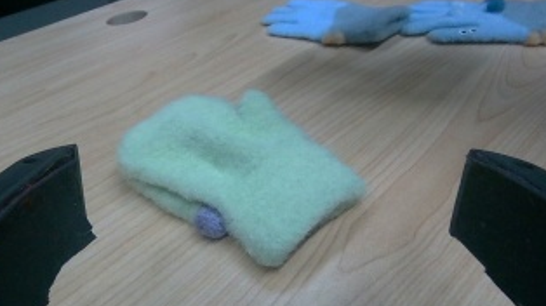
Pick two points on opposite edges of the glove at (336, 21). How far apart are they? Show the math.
Real size ≈ 12.5 cm
Endpoints: (263, 21), (404, 21)
Apparent size = 404 − 263 = 141 px
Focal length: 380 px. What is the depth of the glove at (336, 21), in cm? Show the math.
Depth = focal length × real size ÷ apparent size = 380 × 12.5 ÷ 141 = 33.7 cm
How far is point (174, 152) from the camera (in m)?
0.186
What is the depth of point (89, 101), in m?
0.289
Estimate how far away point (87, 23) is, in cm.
45.9
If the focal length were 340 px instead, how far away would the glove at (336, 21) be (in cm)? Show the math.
Depth = focal length × real size ÷ apparent size = 340 × 12.5 ÷ 141 = 30.1 cm
